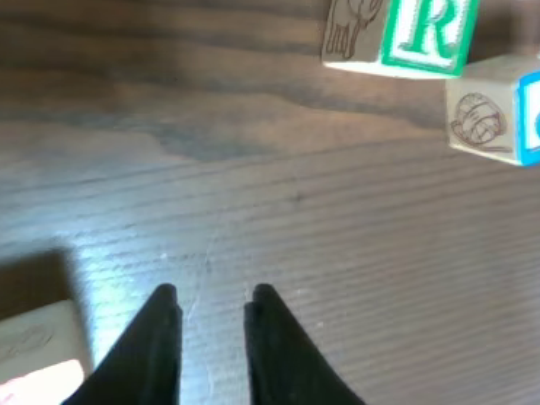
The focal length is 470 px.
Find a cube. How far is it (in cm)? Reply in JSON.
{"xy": [405, 5], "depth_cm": 12.5}
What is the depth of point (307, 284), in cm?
17.0
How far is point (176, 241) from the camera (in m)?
0.151
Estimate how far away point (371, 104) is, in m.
0.163
